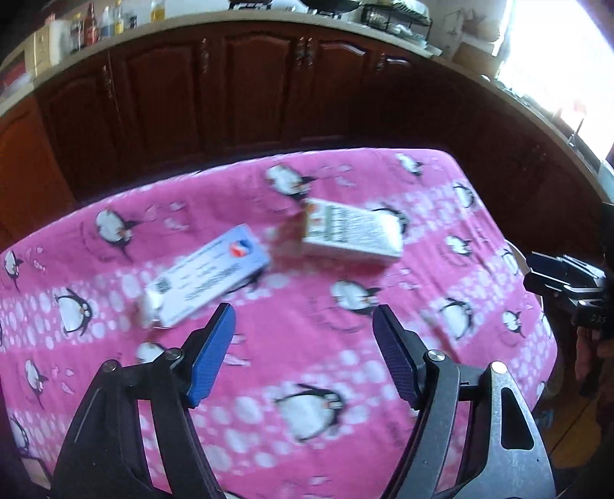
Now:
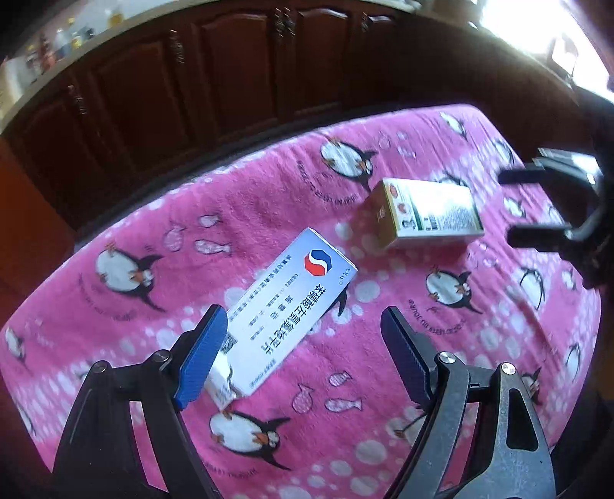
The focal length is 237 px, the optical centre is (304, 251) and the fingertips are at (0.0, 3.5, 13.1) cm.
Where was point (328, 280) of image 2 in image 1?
[245, 261]
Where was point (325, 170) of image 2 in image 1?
[268, 186]
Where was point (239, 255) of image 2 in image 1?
[191, 234]
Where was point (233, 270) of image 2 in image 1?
[184, 243]
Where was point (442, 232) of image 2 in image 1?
[351, 246]
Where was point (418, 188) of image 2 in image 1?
[340, 210]
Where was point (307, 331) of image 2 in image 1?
[220, 293]
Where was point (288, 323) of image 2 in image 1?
[207, 284]
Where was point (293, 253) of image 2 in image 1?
[226, 238]
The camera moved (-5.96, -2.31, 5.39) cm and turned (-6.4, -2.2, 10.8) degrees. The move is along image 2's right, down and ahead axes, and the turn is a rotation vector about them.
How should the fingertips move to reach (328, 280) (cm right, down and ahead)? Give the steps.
Same point in image 1: (245, 261)
Lens distortion: small
Without the rotation = (245, 261) rotated by (6.4, 2.2, -10.8) degrees = (255, 245)
Shift in x = 255 - 328 = -73 px
Pixels from centre = 255 - 304 = -49 px
Depth = (focal length * move right - pixels from centre * move ahead) / shift = (237 * (-5.96) - (-49) * 5.39) / (-73) = (-1412.52 - (-264.11)) / (-73) = -1148.41 / (-73) = 15.7 cm
Right of the camera = (x - centre x) * depth / focal length = (328 - 304) * 15.7 / 237 = 1.6 cm
Down from the camera = (y - centre y) * depth / focal length = (280 - 251) * 15.7 / 237 = 1.9 cm
From the fingertips = (right, down, depth) - fingertips = (1.6, 1.9, 15.7) - (0.0, 3.5, 13.1) = (1.6, -1.6, 2.6) cm
Is that point where the fingertips would close? no
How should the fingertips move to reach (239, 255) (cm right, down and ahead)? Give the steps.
Same point in image 1: (191, 234)
Lens distortion: too large to triangulate
Depth by eye: about 16.1 cm
Right of the camera = (x - centre x) * depth / focal length = (239 - 304) * 16.1 / 237 = -4.4 cm
Down from the camera = (y - centre y) * depth / focal length = (255 - 251) * 16.1 / 237 = 0.3 cm
From the fingertips = (right, down, depth) - fingertips = (-4.4, 0.3, 16.1) - (0.0, 3.5, 13.1) = (-4.4, -3.2, 3.0) cm
Is that point where the fingertips would close? no
